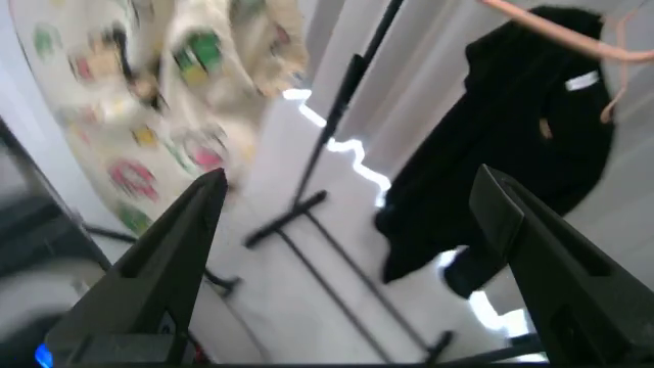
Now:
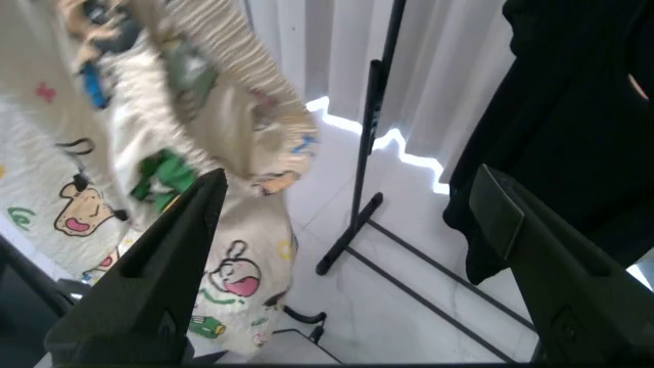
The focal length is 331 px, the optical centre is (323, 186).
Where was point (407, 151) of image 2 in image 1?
[362, 163]
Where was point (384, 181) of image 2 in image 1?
[333, 182]
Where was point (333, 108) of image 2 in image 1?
[310, 101]
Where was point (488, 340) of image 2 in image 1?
[379, 343]
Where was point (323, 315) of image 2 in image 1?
[237, 281]
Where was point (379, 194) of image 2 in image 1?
[324, 192]
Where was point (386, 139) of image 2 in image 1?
[346, 146]
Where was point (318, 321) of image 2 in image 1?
[231, 287]
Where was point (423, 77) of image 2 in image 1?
[395, 100]
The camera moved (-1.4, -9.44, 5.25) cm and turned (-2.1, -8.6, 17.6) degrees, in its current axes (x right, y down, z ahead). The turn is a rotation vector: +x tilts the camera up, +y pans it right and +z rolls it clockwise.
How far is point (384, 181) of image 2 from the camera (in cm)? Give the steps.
In image 1: (333, 182)
Lens distortion: small
With the camera's turn undone = (333, 182) rotated by (2.1, 8.6, -17.6) degrees = (379, 159)
Disparity in y = 159 - 181 = -22 px
Pixels from centre = 159 - 186 = -27 px
Depth = (focal length * move down - pixels from centre * move ahead) / disparity = (331 * (-9.44) - (-27) * 5.25) / (-22) = (-3124.64 - (-141.75)) / (-22) = -2982.89 / (-22) = 135.6 cm
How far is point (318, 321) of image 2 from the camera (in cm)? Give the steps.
In image 1: (231, 287)
Lens distortion: small
With the camera's turn undone = (231, 287) rotated by (2.1, 8.6, -17.6) degrees = (314, 287)
Disparity in y = 287 - 321 = -34 px
Pixels from centre = 287 - 186 = 101 px
Depth = (focal length * move down - pixels from centre * move ahead) / disparity = (331 * (-9.44) - 101 * 5.25) / (-34) = (-3124.64 - 530.25) / (-34) = -3654.89 / (-34) = 107.5 cm
